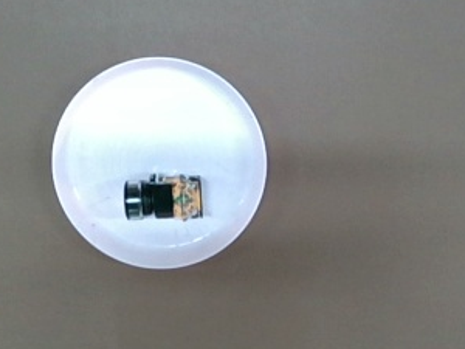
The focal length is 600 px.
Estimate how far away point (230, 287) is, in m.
0.550
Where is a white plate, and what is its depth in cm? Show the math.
Pixel: (165, 117)
Endpoints: (84, 87), (234, 237)
Size in pixels = √((234 − 84)² + (237 − 87)²) = 212 px
True size ≈ 18.3 cm
Depth = focal length × true size ÷ size in pixels = 600 × 18.3 ÷ 212 = 51.8 cm
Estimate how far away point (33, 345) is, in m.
0.563
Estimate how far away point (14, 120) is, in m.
0.527
